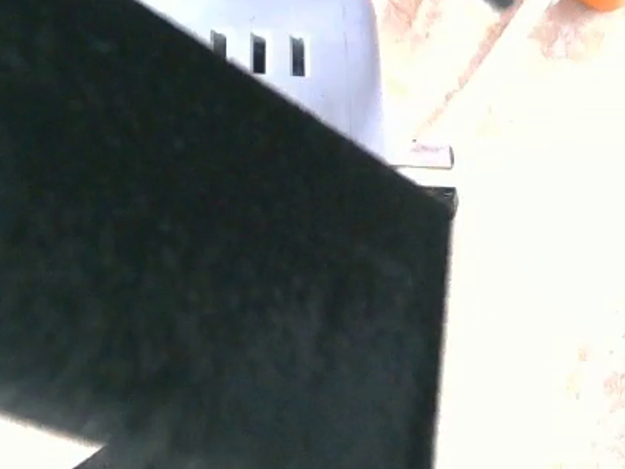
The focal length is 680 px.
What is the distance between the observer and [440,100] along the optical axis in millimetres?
256

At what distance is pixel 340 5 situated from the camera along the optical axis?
0.367ft

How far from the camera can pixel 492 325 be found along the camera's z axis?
250 millimetres

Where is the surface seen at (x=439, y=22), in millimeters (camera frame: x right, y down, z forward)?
(47, -78, 257)

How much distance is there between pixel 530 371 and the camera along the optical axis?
246mm

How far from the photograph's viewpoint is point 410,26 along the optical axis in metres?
0.259

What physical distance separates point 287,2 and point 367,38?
0.014 meters

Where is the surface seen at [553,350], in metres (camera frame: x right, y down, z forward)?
(0.086, 0.042, 0.245)

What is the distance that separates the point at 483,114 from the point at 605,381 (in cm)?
10.5

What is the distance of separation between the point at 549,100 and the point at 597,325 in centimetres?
8.2

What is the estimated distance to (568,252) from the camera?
0.245 m

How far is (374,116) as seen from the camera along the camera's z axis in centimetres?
10.7

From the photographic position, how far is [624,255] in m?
0.241

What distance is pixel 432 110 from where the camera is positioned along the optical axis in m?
0.257

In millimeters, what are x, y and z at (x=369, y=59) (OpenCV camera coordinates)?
(9, -28, 110)
